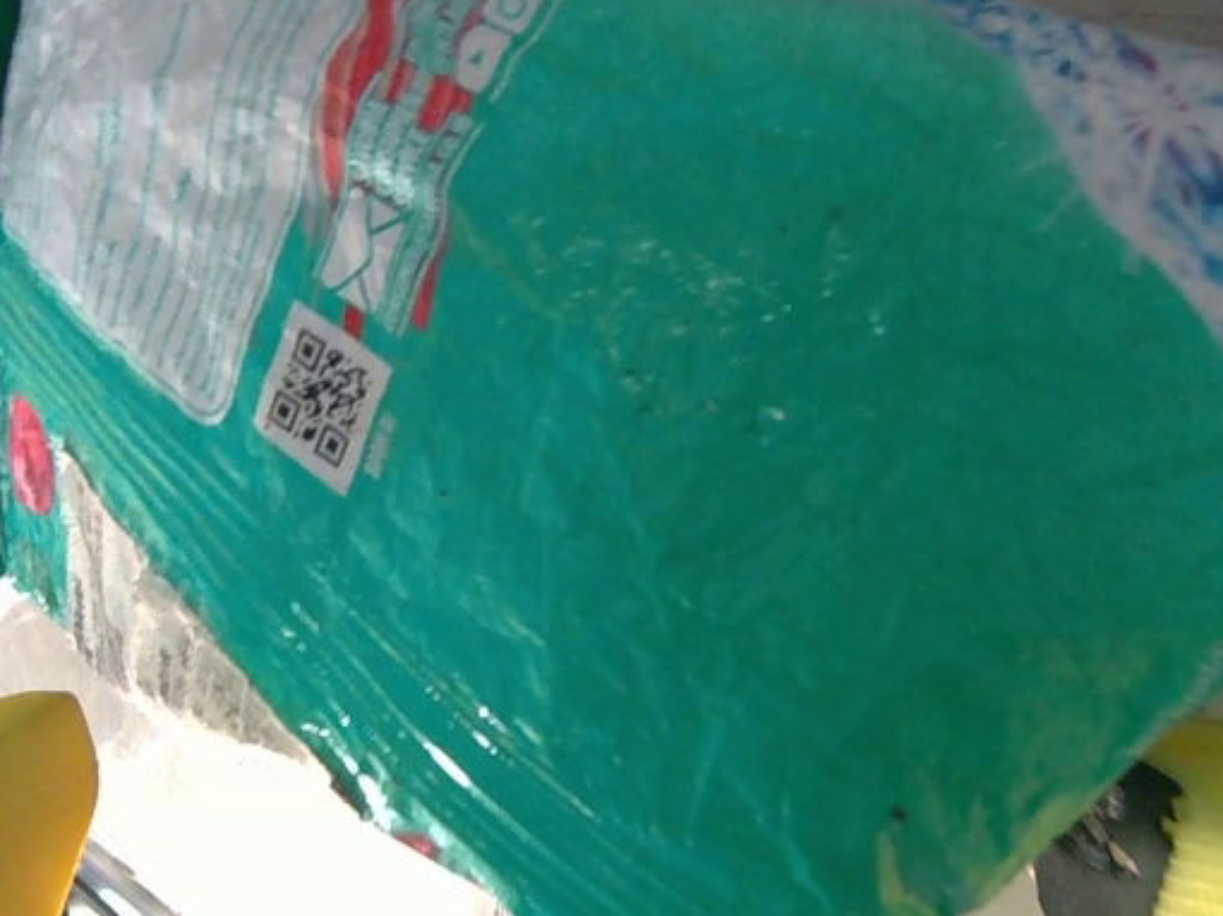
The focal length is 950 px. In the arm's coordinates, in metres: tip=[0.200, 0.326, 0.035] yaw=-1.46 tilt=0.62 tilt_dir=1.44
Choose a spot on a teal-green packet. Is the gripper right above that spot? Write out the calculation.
Teal-green packet: at (742, 406)
Spot straight below the gripper: (553, 739)
Error right in the picture ~ 0.023 m
Error up in the picture ~ 0.042 m
Picture right, in the arm's axes = (cos(yaw), sin(yaw)) = (cos(-1.46), sin(-1.46)) = (0.111, -0.994)
Picture up, in the arm's axes = (-sin(yaw), cos(yaw)) = (0.994, 0.111)
Move = error right * picture right + error up * picture up = 0.023 * (0.111, -0.994) + 0.042 * (0.994, 0.111) = (0.044, -0.018) m
Goal = tip + move = (0.200, 0.326) + (0.044, -0.018) = (0.244, 0.308) m
Distance to move = sqrt(0.044**2 + (-0.018)**2) = 0.048 m
Lined up (within 0.02 m)? 0.048 >= 0.02, so no
